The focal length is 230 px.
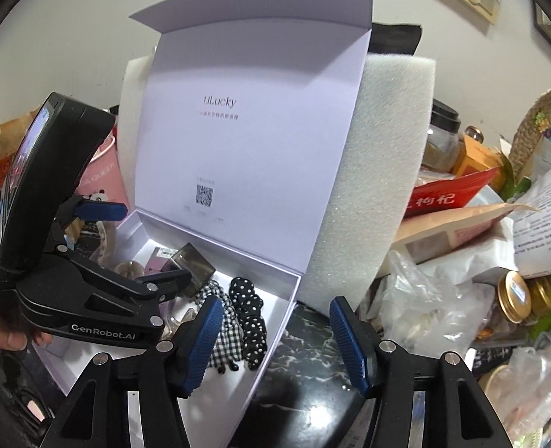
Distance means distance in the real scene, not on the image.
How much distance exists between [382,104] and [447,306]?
148 mm

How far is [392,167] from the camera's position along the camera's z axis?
0.478 feet

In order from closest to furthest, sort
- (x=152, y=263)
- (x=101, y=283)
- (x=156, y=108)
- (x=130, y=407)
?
(x=101, y=283) < (x=130, y=407) < (x=156, y=108) < (x=152, y=263)

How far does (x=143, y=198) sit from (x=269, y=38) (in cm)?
22.4

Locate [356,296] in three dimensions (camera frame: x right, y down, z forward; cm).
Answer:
(7.5, 6.7, 19.9)

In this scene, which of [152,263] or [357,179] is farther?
[152,263]

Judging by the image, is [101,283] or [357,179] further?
[357,179]

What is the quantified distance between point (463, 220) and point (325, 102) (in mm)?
143

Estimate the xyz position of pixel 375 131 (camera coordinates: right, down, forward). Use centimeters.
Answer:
(7.2, -6.7, 14.7)

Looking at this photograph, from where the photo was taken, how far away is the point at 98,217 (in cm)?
16.9

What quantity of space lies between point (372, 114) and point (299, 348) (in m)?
0.23

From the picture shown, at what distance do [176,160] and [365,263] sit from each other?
20.5 centimetres

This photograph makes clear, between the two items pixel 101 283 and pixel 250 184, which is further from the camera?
pixel 250 184

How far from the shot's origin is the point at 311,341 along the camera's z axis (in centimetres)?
22.1

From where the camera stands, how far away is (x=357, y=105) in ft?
0.50

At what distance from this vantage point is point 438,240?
16.4 centimetres

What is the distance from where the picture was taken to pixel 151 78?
7.84 inches

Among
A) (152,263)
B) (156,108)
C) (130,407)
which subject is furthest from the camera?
(152,263)

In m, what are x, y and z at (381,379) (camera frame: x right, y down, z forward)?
(0.037, 0.052, 0.060)

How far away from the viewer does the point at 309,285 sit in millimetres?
225

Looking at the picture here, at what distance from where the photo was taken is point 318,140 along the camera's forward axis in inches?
6.62

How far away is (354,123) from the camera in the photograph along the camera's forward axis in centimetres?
15.6

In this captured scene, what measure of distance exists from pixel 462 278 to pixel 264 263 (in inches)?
6.84
